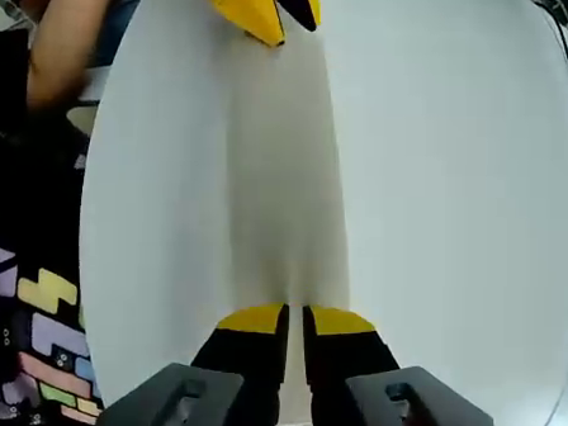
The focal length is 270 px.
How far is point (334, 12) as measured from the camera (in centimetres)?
16.9

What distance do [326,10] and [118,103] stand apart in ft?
0.589

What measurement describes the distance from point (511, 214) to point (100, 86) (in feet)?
1.443

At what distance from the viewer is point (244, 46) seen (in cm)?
16.5

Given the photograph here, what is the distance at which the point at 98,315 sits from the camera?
0.152 meters

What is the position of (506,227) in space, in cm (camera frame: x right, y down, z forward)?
(17.9, 1.8, 16.2)

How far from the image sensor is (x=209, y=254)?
15.7 centimetres

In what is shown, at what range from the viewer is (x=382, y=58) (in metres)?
0.167

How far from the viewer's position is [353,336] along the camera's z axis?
84mm

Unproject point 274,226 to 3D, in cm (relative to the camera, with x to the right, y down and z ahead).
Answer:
(-0.6, 0.8, 15.8)

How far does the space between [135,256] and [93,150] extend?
0.086m

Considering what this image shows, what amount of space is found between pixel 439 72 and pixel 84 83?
0.390 meters

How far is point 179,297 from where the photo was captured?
0.155 metres

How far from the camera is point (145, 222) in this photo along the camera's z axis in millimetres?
157

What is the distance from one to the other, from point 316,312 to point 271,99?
0.130 meters

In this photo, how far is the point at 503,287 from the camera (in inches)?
6.27

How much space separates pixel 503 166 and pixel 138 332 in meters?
0.306

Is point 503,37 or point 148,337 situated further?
point 503,37

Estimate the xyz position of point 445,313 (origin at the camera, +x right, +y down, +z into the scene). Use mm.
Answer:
(114, 76, 157)
